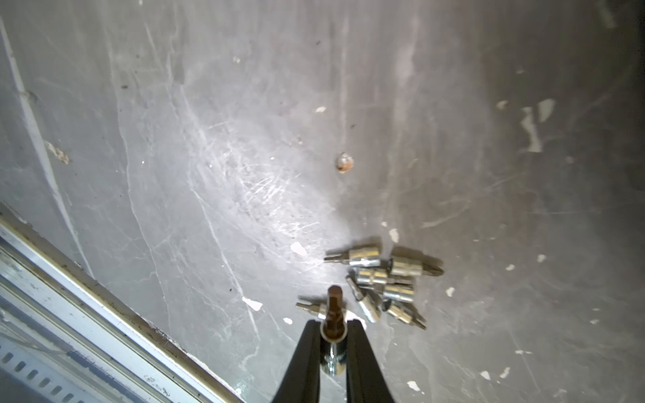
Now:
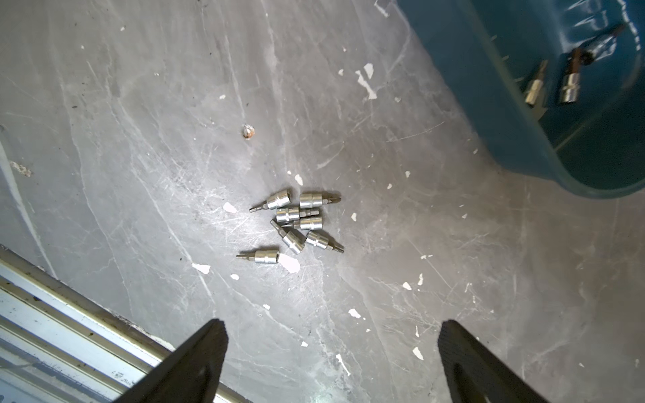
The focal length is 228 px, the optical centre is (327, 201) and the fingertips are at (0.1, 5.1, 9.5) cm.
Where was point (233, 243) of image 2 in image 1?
[294, 287]
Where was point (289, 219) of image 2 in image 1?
[372, 283]
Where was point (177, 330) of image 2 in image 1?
[215, 355]
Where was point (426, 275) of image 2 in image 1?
[513, 370]
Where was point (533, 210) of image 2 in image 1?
out of view
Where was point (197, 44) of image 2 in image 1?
[302, 24]
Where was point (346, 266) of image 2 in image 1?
[421, 340]
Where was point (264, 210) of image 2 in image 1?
[343, 264]
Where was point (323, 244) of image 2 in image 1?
[406, 319]
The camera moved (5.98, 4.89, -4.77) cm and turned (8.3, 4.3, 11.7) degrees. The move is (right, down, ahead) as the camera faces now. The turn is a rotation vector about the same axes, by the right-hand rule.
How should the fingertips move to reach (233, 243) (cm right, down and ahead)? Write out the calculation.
Match in image 1: (294, 287)
Lens distortion: small
Without the rotation = (294, 287) rotated by (-8.3, -4.3, -11.7) degrees = (297, 336)
Parallax in y = 336 - 243 = 93 px
Pixels from centre = 336 - 201 = 135 px
Depth = (focal length · move down - pixels from centre · move ahead) / parallax = (228 · 4.89 - 135 · (-4.77)) / 93 = (1114.92 - (-643.95)) / 93 = 1758.87 / 93 = 18.9 cm
Right of the camera ≈ -7.8 cm
Down from the camera ≈ 3.2 cm
From the fingertips = (right, down, depth) - fingertips = (-7.8, 3.2, 18.9) - (0.1, 5.1, 9.5) = (-7.9, -1.9, 9.4) cm
Between the fingers? no
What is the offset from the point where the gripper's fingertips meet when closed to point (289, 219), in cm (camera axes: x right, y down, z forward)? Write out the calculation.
Match in image 1: (372, 283)
Lens distortion: small
Without the rotation = (372, 283) rotated by (-8.3, -4.3, -11.7) degrees = (377, 311)
Parallax in y = 311 - 219 = 92 px
Pixels from centre = 311 - 201 = 110 px
Depth = (focal length · move down - pixels from centre · move ahead) / parallax = (228 · 4.89 - 110 · (-4.77)) / 92 = (1114.92 - (-524.7)) / 92 = 1639.62 / 92 = 17.8 cm
Right of the camera = (x - centre x) · depth / focal length = (289 - 327) · 17.8 / 228 = -3.0 cm
Down from the camera = (y - centre y) · depth / focal length = (219 - 201) · 17.8 / 228 = 1.4 cm
From the fingertips = (right, down, depth) - fingertips = (-3.0, 1.4, 17.8) - (0.1, 5.1, 9.5) = (-3.1, -3.7, 8.3) cm
Between the fingers? no
